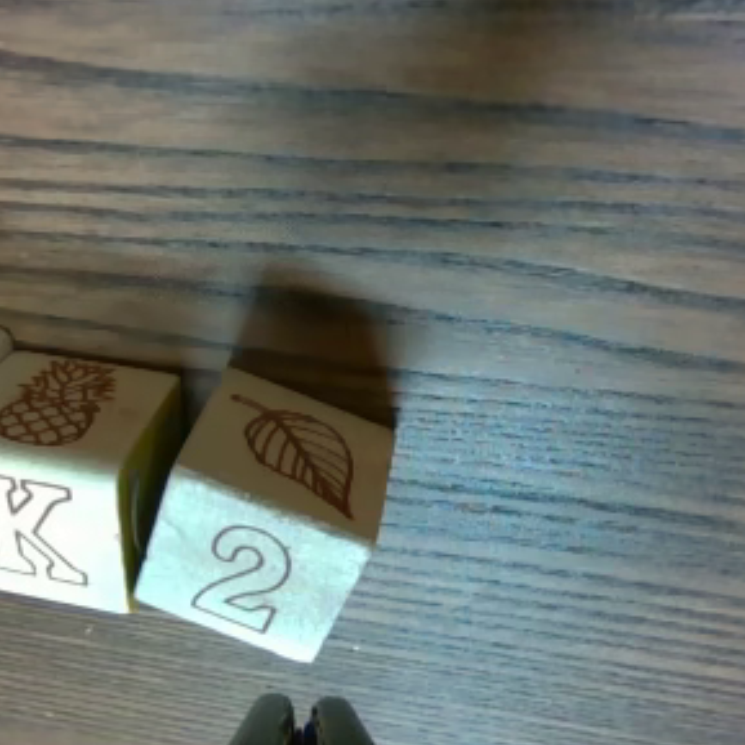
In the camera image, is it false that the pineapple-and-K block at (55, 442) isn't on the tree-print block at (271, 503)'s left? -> yes
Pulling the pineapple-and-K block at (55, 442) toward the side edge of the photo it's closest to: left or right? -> left
